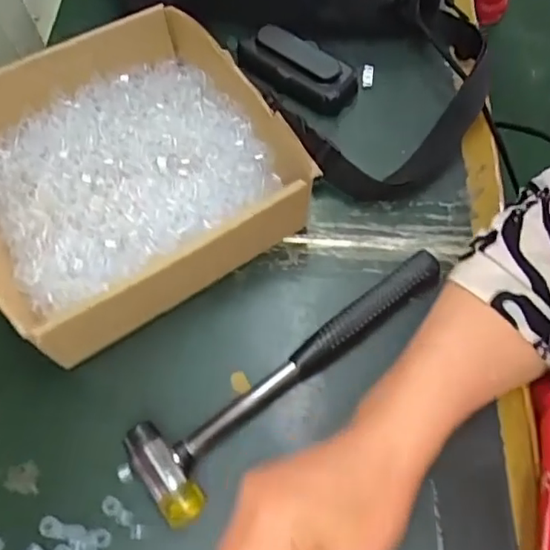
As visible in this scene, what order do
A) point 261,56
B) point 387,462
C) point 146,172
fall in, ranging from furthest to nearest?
point 261,56, point 146,172, point 387,462

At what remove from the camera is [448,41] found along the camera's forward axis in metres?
0.49

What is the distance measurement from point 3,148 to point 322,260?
0.26m

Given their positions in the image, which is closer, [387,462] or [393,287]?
[387,462]

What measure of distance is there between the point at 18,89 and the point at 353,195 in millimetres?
266

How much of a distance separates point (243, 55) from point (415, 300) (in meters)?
0.26

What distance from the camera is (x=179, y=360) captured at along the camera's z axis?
39.9cm

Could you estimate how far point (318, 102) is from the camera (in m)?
0.47

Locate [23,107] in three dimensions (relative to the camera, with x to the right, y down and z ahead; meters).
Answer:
(-0.193, -0.129, 0.441)

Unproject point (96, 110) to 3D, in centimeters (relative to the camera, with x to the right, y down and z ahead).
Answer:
(-14.1, -13.0, 45.1)

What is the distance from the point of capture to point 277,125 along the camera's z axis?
1.340 ft

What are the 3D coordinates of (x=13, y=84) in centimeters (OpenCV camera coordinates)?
(-19.3, -14.1, 42.6)

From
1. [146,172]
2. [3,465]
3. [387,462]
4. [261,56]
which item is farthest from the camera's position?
[261,56]

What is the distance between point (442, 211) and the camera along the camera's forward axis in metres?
0.44

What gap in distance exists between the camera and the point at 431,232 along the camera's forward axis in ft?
1.42

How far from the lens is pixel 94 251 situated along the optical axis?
401mm

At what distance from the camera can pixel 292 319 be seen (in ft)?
1.33

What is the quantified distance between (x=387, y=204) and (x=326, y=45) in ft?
0.52

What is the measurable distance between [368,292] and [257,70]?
0.718ft

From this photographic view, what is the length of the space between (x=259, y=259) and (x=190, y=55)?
17.7 cm

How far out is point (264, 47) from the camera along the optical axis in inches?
18.58

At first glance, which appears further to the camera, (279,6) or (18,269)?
(279,6)
